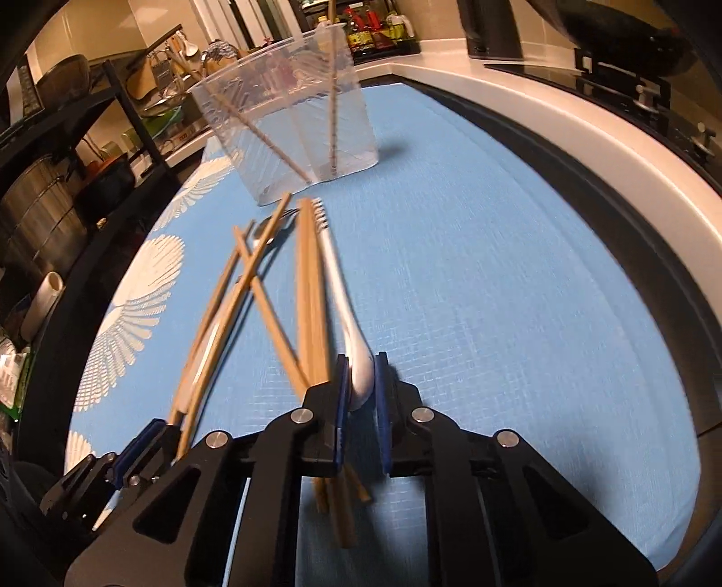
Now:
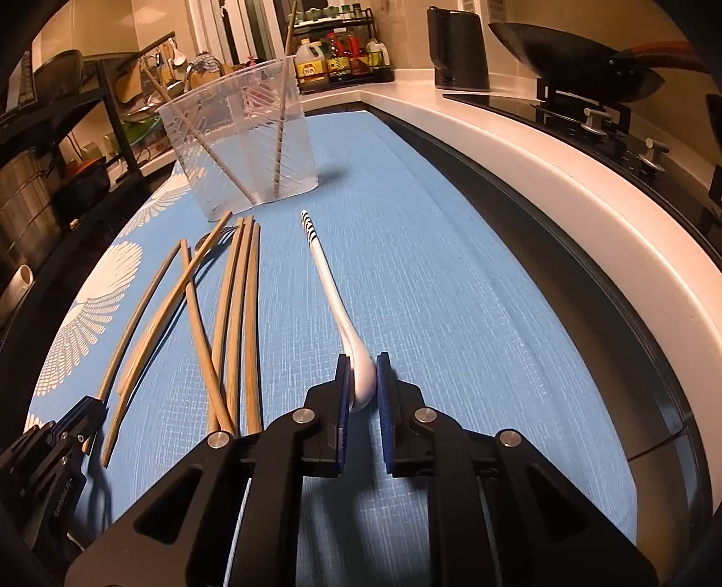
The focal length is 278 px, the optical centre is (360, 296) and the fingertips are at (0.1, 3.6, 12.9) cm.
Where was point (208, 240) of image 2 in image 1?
[271, 225]
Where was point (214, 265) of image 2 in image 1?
[279, 254]
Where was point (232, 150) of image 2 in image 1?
[281, 125]
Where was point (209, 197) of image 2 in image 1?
[259, 178]
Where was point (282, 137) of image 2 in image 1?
[336, 109]
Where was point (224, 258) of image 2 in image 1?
[291, 244]
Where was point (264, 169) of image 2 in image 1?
[319, 145]
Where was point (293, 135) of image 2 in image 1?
[348, 106]
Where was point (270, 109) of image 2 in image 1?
[321, 79]
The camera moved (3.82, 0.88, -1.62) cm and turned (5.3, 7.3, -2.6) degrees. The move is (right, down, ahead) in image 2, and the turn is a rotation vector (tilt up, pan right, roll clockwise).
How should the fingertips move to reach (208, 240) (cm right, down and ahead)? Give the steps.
Match in image 1: (271, 225)
Lens distortion: too large to triangulate
Estimated depth ≈ 21.5 cm
Right of the camera ≈ -13.4 cm
Down from the camera ≈ -4.9 cm
Offset = (right, down, depth) - fingertips = (-13.4, -4.9, 21.5) - (0.1, 3.6, 12.9) = (-13.5, -8.5, 8.6) cm
Is that point where the fingertips would close? no
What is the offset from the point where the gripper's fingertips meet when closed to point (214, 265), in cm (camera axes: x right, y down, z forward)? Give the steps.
Match in image 1: (279, 254)
Lens distortion: too large to triangulate
Estimated depth ≈ 21.6 cm
Right of the camera ≈ -12.7 cm
Down from the camera ≈ -2.7 cm
Offset = (right, down, depth) - fingertips = (-12.7, -2.7, 21.6) - (0.1, 3.6, 12.9) = (-12.8, -6.3, 8.7) cm
Is that point where the fingertips would close? no
